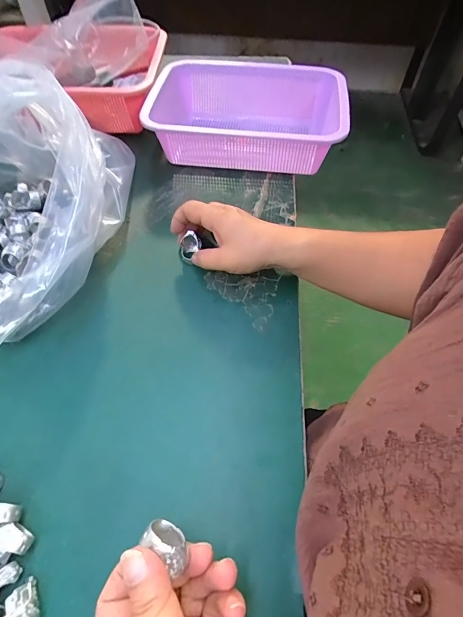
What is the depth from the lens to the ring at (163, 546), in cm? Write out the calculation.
Edges: (148, 525), (186, 566)
True size parallel to the image plane ≈ 3.1 cm
Apparent size = √((186 − 148)² + (566 − 525)²) = 56 px
Focal length ≈ 360 px
Depth = focal length × true size ÷ apparent size = 360 × 3.1 ÷ 56 = 19.9 cm
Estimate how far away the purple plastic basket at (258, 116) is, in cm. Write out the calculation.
Edges: (141, 108), (350, 124)
True size parallel to the image plane ≈ 29.7 cm
Apparent size = √((350 − 141)² + (124 − 108)²) = 210 px
Depth = focal length × true size ÷ apparent size = 360 × 29.7 ÷ 210 = 50.9 cm
